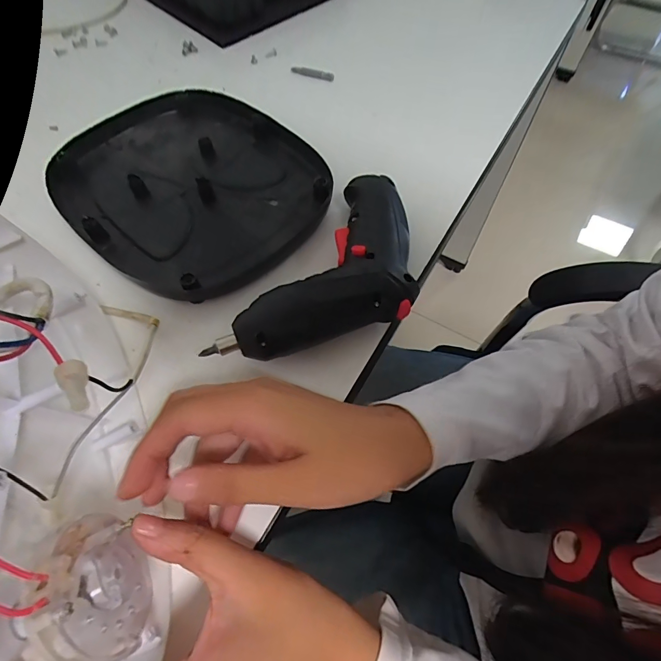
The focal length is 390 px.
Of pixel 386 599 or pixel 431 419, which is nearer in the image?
pixel 431 419

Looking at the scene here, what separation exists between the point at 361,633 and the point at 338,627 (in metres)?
0.01

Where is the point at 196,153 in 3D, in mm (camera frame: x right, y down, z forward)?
(-120, -158, 351)

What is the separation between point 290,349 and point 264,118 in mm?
240

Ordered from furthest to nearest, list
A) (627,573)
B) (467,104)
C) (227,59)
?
(467,104)
(227,59)
(627,573)

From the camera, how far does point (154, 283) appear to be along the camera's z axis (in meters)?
0.29

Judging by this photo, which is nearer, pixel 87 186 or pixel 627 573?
pixel 627 573

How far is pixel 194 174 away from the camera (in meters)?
0.34

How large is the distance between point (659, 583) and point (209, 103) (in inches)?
18.64

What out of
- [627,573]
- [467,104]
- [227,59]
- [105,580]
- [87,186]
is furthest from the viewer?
[467,104]

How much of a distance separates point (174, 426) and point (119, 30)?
0.53 m

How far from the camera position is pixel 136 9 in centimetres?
48.1

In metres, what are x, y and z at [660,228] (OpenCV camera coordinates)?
(1.283, -0.399, 1.523)

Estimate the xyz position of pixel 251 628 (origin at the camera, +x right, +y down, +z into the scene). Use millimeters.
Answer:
(-34, 127, 167)

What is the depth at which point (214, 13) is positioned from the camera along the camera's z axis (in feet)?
1.45

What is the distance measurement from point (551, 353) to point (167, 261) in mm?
282

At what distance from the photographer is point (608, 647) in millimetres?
186

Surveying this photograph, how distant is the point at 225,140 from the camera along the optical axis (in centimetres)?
35.9

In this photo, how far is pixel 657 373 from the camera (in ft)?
0.76

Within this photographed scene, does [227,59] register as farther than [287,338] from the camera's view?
Yes

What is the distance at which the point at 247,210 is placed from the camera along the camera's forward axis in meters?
0.32

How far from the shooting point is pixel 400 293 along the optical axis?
24.3 centimetres

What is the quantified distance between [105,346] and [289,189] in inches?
7.34
